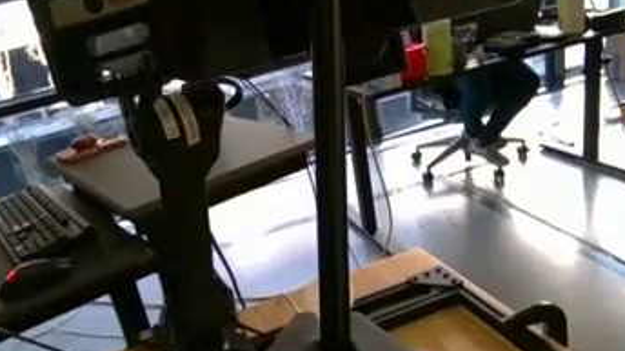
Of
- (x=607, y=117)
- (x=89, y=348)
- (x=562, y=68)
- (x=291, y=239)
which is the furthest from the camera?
(x=562, y=68)

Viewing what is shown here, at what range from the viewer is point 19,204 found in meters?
1.310

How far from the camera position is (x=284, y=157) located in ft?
3.969

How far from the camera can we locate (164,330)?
2.772 feet

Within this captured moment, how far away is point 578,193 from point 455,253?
0.824m

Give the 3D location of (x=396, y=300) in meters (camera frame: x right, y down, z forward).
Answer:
(0.123, 0.185, 0.856)

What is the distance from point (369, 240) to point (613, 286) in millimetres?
1081

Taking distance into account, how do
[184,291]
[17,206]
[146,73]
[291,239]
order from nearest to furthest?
[146,73], [184,291], [17,206], [291,239]

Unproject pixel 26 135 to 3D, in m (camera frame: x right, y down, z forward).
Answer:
(-1.663, -0.230, 3.355)

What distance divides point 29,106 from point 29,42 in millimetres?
351

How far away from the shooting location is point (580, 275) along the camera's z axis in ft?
7.721

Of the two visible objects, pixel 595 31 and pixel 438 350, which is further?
pixel 595 31

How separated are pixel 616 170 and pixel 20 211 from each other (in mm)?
2911

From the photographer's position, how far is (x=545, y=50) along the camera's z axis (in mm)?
2611

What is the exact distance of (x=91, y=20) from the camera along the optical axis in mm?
180

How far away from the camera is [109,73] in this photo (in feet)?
0.629

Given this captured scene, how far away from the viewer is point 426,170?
3.493m

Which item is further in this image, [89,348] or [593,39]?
[593,39]

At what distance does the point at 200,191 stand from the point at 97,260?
1.732 feet

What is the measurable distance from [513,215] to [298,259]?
1074mm

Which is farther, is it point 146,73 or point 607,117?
point 607,117

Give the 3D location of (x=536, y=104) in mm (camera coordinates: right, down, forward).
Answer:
(1531, -474, 4184)

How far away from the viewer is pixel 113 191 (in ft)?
3.701
